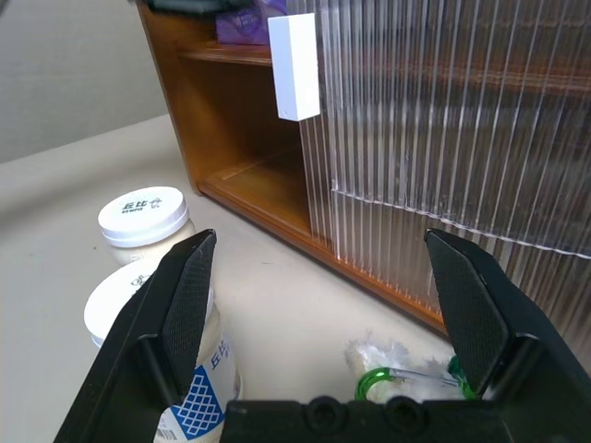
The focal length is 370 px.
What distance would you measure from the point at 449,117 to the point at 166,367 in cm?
15.3

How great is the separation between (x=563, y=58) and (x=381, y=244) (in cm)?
13.3

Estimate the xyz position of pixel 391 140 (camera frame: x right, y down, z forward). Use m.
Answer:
(0.054, -0.042, 0.192)

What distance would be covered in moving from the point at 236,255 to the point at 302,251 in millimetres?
59

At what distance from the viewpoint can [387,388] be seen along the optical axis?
124mm

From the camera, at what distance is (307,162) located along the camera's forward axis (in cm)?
25.3

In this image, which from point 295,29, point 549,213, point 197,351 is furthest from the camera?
point 295,29

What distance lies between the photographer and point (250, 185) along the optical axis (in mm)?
395

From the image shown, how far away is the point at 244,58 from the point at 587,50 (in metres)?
0.21

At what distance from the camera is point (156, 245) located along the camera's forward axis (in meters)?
0.22

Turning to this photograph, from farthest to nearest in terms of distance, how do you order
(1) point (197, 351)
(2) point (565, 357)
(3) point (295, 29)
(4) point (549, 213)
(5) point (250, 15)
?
(5) point (250, 15) → (3) point (295, 29) → (4) point (549, 213) → (1) point (197, 351) → (2) point (565, 357)

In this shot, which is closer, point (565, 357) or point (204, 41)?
point (565, 357)

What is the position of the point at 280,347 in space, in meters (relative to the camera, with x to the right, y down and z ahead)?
(-0.006, 0.083, 0.236)

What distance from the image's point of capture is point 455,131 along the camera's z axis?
163 millimetres

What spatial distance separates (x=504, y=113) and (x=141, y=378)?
0.16 meters

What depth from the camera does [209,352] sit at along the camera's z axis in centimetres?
16.3

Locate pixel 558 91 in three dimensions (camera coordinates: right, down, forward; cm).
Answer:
(9.7, -4.6, 12.9)

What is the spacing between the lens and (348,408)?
0.06m

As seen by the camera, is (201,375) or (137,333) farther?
(201,375)

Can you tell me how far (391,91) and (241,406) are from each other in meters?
0.16

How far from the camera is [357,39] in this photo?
182 millimetres

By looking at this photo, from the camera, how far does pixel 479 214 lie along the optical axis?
0.17 metres

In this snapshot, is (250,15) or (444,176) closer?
(444,176)
